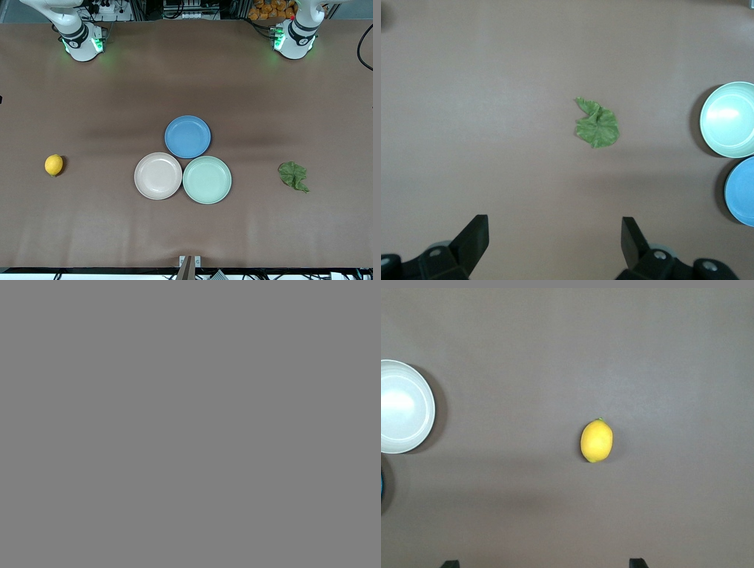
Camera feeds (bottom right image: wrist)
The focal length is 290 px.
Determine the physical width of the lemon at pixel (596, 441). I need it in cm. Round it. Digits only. 8
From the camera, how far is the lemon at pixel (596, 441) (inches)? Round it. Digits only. 22
